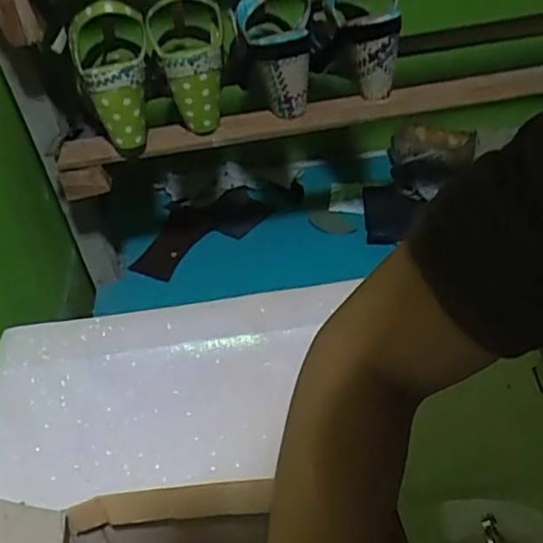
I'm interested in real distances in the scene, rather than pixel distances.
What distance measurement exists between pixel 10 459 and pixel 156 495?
0.21m

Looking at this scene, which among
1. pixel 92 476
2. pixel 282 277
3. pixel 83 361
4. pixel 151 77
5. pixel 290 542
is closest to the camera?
pixel 290 542

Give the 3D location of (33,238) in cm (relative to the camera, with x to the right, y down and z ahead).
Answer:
(-32.4, -4.5, 83.8)

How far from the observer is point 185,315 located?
2.011 ft

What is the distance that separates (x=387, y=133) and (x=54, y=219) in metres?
0.55

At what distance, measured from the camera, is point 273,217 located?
36.80 inches

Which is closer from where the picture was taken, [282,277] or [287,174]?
[282,277]

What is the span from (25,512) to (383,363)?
22.6cm

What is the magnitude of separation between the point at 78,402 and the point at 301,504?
32.9 cm

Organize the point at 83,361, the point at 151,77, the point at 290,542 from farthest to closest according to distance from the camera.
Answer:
the point at 151,77 > the point at 83,361 > the point at 290,542

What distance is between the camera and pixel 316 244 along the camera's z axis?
35.62 inches

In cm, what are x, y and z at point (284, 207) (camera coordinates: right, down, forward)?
(2.0, -9.9, 95.8)

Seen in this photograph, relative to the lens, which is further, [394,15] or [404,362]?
[394,15]

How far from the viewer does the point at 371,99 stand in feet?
2.22

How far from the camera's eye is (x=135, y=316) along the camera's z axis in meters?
0.62

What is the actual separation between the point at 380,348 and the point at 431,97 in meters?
0.48

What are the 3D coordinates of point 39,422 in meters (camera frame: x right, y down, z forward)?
(-0.206, 0.134, 0.542)

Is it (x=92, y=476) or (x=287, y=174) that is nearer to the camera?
(x=92, y=476)

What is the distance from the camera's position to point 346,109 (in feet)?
2.27

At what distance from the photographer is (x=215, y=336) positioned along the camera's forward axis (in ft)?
1.95

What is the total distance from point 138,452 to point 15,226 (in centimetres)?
41.4

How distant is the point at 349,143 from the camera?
1035 mm

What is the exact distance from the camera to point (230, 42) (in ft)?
2.29
